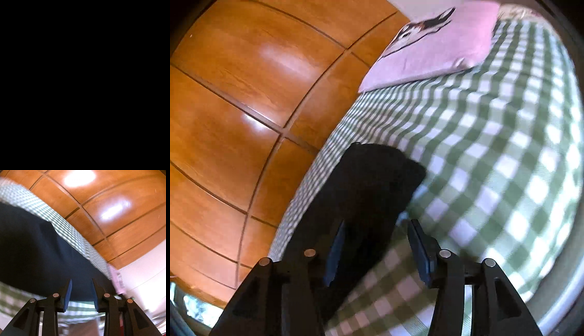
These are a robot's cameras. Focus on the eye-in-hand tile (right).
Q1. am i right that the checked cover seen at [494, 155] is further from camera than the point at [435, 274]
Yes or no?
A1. Yes

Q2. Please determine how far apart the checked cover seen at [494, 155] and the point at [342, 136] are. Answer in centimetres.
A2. 36.8 cm

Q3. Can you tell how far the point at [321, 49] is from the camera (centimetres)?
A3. 43.8 cm

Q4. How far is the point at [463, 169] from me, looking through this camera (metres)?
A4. 0.120 m

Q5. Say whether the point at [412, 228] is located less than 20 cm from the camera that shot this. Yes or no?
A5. Yes

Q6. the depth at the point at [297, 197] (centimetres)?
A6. 49.7 cm

